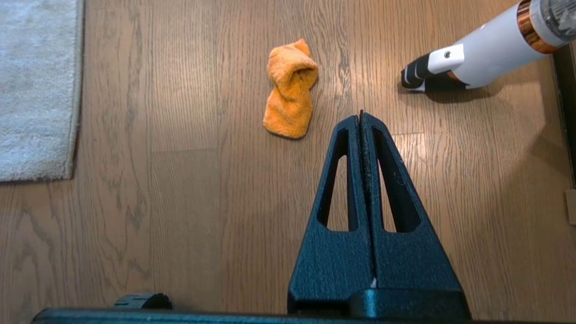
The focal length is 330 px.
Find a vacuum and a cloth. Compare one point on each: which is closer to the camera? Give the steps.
Vacuum: at (497, 49), depth ≈ 43.8 cm
Cloth: at (290, 88), depth ≈ 56.8 cm
Comparison: 43.8 < 56.8
Answer: vacuum
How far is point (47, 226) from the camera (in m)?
0.61
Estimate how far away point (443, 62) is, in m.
0.49
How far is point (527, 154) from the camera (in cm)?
59.5
